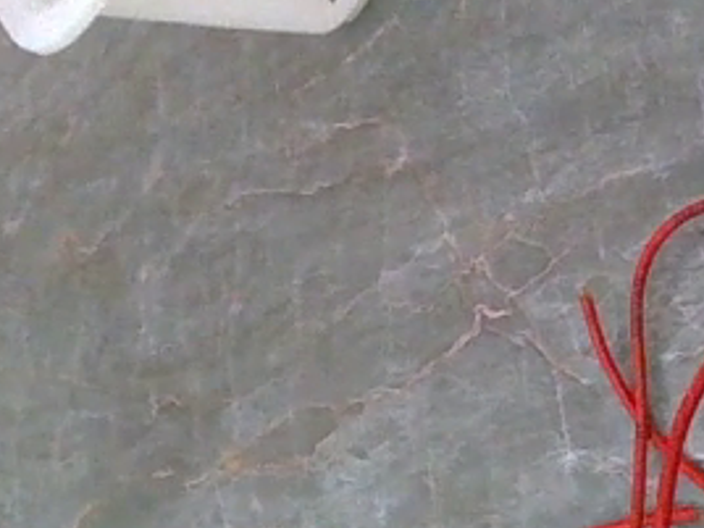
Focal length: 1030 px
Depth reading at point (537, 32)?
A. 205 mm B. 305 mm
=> B. 305 mm
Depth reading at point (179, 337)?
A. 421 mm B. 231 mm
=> A. 421 mm
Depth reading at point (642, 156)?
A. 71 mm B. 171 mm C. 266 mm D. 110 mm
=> C. 266 mm
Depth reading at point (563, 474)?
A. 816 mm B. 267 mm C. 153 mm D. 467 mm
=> B. 267 mm
